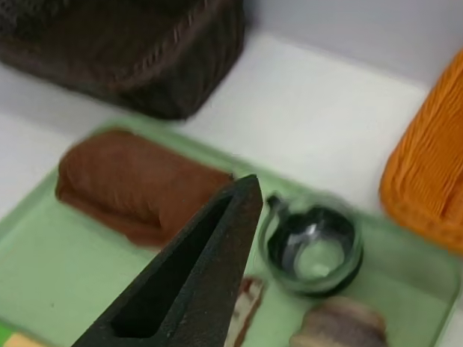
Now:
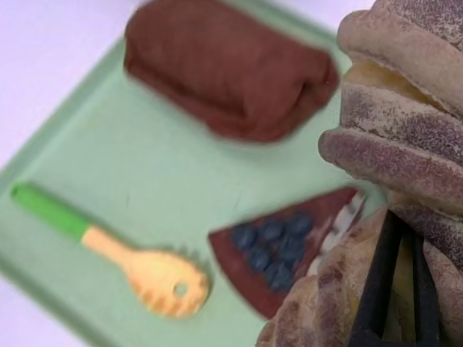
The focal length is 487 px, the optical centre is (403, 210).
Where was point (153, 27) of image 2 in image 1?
[84, 161]
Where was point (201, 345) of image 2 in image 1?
out of view
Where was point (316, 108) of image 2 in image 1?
hidden
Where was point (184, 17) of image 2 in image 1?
[110, 152]
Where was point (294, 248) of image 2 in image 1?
hidden
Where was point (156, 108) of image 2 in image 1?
[82, 226]
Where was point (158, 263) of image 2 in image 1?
out of view
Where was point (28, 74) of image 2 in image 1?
out of view
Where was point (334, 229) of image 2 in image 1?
[233, 312]
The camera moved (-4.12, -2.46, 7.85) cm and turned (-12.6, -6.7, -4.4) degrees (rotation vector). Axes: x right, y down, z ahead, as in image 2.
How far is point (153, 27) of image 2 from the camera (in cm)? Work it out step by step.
Match in image 1: (84, 161)
Lens distortion: small
With the camera's turn undone = (84, 161) rotated by (12.6, 6.7, 4.4) degrees = (155, 33)
Shift in y = 33 - 27 = 6 px, too small to triangulate
Estimated depth ≈ 31.7 cm
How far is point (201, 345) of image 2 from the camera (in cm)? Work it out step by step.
Match in image 1: out of view, so can't triangulate
Estimated depth ≈ 30.6 cm
